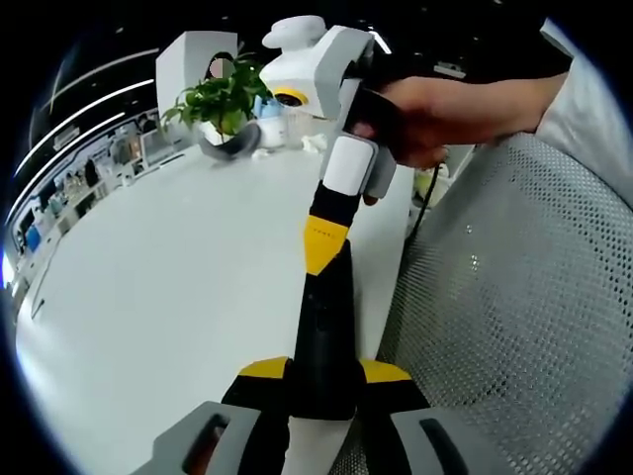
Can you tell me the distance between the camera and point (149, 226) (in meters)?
0.257

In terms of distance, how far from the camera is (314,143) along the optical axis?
0.464 meters

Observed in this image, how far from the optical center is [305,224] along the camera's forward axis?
241mm

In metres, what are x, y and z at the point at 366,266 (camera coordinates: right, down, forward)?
(0.035, 0.010, 0.190)

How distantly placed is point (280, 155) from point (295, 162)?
8.0cm

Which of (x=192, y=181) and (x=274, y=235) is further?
(x=192, y=181)

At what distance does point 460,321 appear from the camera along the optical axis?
11.2 centimetres

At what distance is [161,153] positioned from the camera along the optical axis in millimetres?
1718

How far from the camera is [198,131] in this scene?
496 mm

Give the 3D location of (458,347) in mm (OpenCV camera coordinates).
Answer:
(81, 57, 102)

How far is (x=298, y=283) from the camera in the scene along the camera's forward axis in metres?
0.175

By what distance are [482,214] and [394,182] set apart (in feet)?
0.788

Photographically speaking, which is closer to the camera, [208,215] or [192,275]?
[192,275]

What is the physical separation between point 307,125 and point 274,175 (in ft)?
0.690

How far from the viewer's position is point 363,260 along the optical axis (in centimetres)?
19.5

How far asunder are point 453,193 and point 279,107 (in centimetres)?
52.7

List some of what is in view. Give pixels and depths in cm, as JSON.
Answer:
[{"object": "white table", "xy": [168, 287], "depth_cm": 16.6}]
